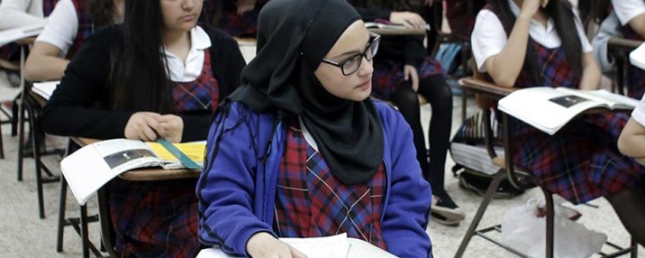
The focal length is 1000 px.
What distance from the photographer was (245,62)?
9.92 ft

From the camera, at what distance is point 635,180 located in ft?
9.38

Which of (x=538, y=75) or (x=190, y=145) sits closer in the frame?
(x=190, y=145)

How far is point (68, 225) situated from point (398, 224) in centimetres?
210

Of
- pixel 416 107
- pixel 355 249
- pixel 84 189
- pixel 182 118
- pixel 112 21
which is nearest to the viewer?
pixel 355 249

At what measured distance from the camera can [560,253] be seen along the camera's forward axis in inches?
129

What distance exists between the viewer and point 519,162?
10.2ft

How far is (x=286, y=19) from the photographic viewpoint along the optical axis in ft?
6.11

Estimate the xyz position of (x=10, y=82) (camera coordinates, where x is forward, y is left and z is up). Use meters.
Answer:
(6.02, 1.87, 0.28)

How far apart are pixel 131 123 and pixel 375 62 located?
1710mm

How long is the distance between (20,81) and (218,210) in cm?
421

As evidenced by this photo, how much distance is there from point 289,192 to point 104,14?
1.53 metres

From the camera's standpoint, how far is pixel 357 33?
6.02ft

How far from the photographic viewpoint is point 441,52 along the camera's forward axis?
5461mm

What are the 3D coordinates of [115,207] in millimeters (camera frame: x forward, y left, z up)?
(2560, 530, -202)

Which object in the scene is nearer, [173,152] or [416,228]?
[416,228]

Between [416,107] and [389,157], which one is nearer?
[389,157]

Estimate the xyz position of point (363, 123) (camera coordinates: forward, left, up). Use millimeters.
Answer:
(1938, -79, 11)

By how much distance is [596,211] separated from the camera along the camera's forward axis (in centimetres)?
399

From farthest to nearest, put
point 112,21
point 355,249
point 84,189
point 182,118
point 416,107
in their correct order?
point 416,107 → point 112,21 → point 182,118 → point 84,189 → point 355,249

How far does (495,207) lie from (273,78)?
2.33m

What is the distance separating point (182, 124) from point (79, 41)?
0.95 metres

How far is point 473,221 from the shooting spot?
3379mm
